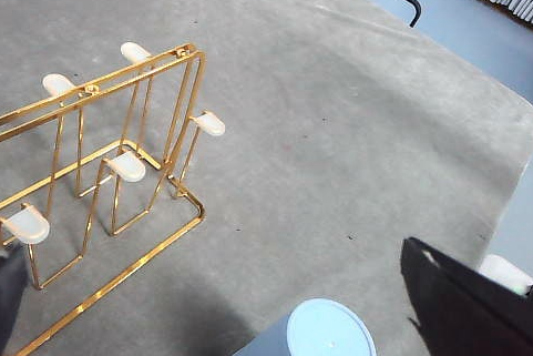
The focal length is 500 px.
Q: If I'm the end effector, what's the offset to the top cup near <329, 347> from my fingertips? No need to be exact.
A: right: 7cm, down: 15cm and forward: 13cm
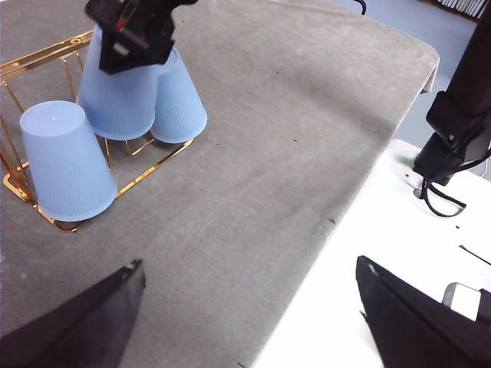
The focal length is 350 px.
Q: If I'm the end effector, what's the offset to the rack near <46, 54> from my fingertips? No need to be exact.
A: left: 21cm, up: 7cm and forward: 27cm
